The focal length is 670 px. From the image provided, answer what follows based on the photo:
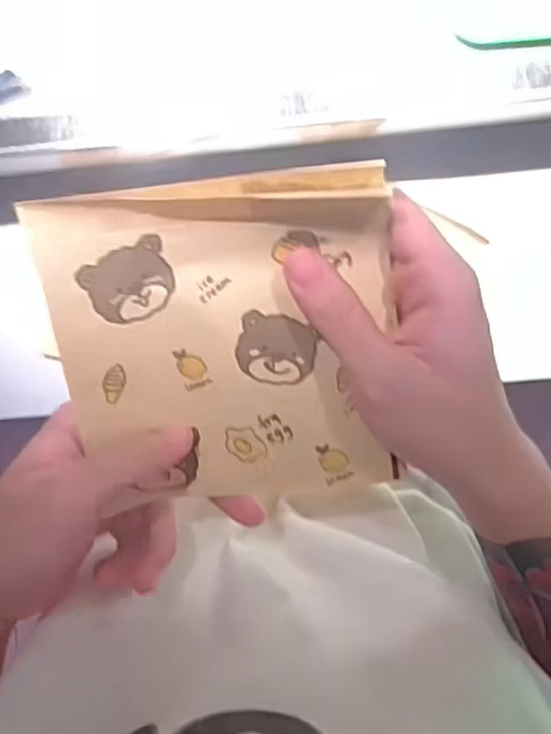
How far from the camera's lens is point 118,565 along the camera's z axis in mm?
291

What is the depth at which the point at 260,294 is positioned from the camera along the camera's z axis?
0.891ft

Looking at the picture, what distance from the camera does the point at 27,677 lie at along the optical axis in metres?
0.267

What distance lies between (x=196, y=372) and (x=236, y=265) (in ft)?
0.164

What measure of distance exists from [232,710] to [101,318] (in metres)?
0.156

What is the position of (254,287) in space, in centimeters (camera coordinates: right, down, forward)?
(-0.9, -3.2, 27.1)

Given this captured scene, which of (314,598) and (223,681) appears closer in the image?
(223,681)

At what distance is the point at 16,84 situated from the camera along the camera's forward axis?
0.417 meters

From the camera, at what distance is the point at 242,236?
0.854 feet

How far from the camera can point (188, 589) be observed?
12.14 inches

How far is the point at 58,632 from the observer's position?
288 mm

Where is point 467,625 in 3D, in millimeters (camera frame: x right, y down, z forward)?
(78, 106, 284)

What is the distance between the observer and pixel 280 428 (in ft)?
0.944

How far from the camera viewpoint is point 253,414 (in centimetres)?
28.7

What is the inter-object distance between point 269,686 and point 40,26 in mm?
460

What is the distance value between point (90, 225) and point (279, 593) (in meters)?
0.181

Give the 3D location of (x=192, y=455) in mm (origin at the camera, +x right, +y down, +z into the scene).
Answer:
(-38, 40, 300)

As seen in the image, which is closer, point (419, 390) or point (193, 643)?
point (419, 390)

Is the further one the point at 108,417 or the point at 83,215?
the point at 108,417

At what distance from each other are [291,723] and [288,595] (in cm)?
7.3

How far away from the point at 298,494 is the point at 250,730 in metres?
0.122
